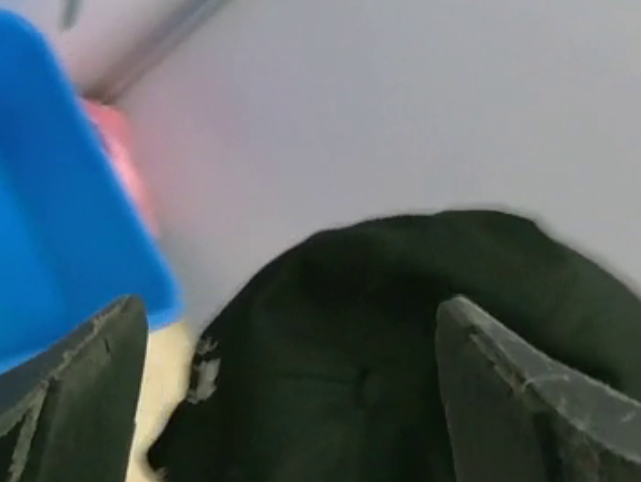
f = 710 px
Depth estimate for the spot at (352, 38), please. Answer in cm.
87 centimeters.
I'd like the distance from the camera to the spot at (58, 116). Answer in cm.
78 centimeters.
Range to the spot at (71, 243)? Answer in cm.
78 centimeters.
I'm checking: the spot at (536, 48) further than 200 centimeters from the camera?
No.
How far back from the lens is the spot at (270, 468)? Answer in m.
0.30 meters.
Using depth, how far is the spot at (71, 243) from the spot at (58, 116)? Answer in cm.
14 centimeters.
